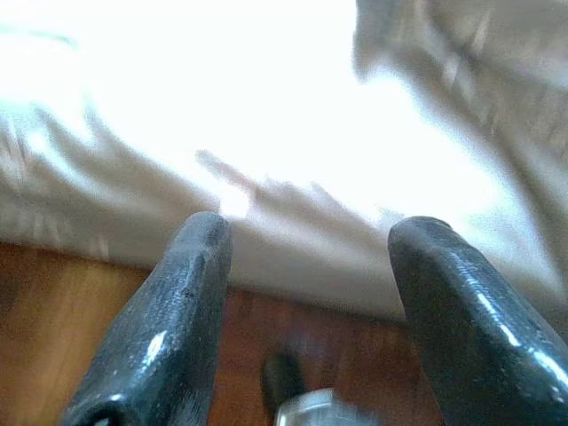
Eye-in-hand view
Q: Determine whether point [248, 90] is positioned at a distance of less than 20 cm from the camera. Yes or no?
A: no
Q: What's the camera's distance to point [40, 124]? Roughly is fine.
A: approx. 30 cm
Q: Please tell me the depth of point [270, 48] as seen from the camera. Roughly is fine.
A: approx. 32 cm
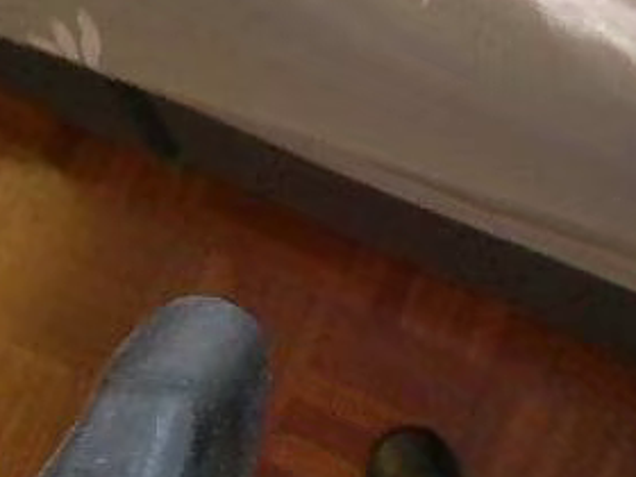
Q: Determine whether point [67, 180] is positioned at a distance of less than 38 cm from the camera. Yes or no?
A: no
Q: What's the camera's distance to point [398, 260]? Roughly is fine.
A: approx. 69 cm
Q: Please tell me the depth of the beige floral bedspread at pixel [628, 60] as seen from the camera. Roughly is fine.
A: approx. 29 cm
